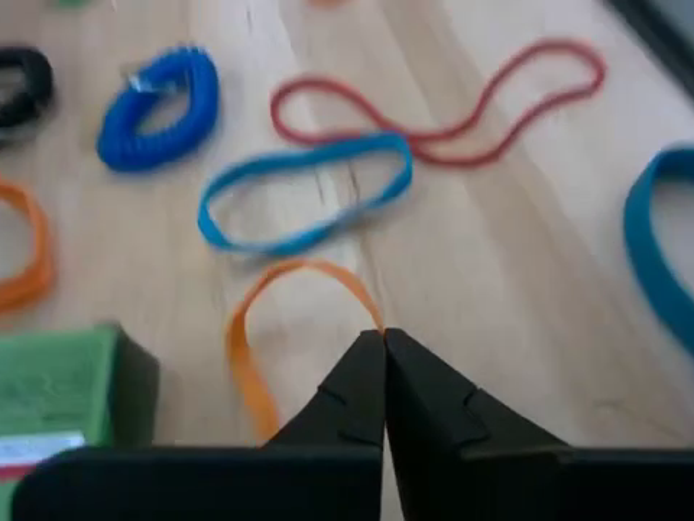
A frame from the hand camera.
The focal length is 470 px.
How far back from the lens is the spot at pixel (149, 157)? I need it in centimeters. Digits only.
16.5

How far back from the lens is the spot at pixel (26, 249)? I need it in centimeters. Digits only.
15.4

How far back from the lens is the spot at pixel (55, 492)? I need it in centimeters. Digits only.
3.4

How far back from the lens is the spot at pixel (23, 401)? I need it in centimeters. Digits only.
10.0

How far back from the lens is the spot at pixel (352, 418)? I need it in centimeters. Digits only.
6.4

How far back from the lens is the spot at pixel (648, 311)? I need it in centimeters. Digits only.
13.6

